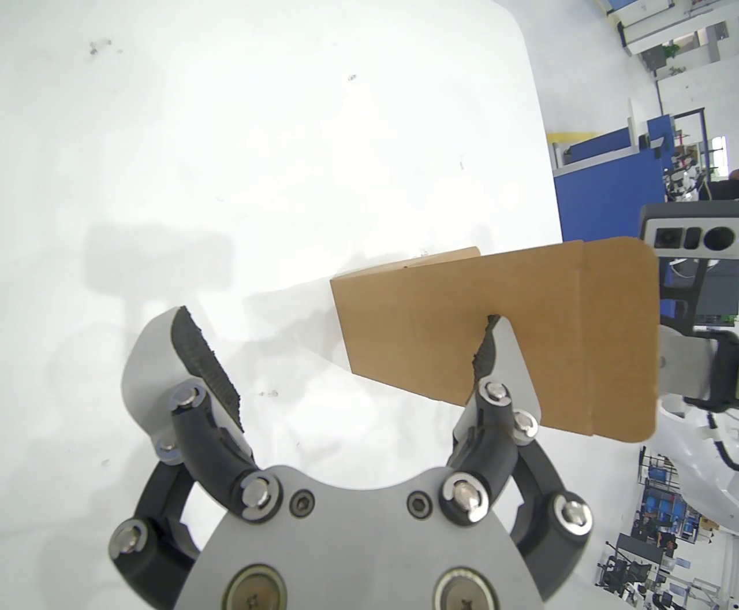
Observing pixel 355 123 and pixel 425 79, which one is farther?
pixel 425 79

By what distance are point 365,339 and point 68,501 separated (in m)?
0.187

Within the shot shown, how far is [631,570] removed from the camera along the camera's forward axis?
3.986 meters

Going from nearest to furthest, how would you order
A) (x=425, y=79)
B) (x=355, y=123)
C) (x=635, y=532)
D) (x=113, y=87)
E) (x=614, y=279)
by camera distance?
(x=614, y=279), (x=113, y=87), (x=355, y=123), (x=425, y=79), (x=635, y=532)

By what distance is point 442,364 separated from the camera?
0.507 ft

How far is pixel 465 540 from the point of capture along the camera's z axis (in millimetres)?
52

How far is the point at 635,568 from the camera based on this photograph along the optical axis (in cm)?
398.1

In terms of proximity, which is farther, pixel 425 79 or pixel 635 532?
pixel 635 532

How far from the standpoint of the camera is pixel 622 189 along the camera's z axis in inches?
31.54

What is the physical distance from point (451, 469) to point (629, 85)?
6711 mm

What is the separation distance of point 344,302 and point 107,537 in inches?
7.63

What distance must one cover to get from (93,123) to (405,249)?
0.229m

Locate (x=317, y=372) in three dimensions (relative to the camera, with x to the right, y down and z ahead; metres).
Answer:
(-0.032, 0.046, 0.211)

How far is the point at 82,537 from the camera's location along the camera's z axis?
0.127 meters

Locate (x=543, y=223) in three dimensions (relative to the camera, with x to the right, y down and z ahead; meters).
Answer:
(0.316, -0.152, 0.465)

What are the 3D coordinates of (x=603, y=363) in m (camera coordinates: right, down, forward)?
(0.096, 0.020, 0.104)

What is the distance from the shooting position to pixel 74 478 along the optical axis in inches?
4.98

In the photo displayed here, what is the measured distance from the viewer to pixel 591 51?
3060 millimetres

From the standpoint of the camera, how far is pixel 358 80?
0.229 metres

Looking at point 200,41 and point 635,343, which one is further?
point 200,41

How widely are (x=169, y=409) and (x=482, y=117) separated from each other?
1.458 feet

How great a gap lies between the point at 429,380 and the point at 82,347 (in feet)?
0.608

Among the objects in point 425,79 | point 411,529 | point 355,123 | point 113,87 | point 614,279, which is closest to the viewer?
point 411,529
